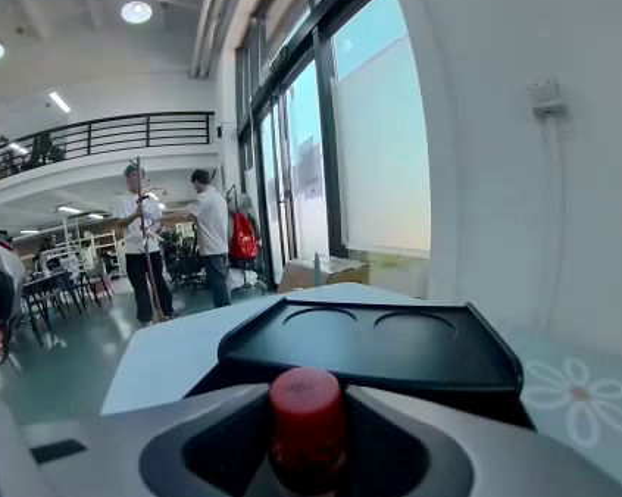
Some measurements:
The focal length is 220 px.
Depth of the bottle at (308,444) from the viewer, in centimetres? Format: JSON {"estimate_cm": 6.8}
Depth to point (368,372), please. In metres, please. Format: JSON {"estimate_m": 0.138}
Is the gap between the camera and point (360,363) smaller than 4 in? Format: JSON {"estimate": false}
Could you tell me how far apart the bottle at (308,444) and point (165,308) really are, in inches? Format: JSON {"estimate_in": 108.0}
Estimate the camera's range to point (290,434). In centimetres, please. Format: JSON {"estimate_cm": 7.0}
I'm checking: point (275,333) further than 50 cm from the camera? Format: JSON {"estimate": false}
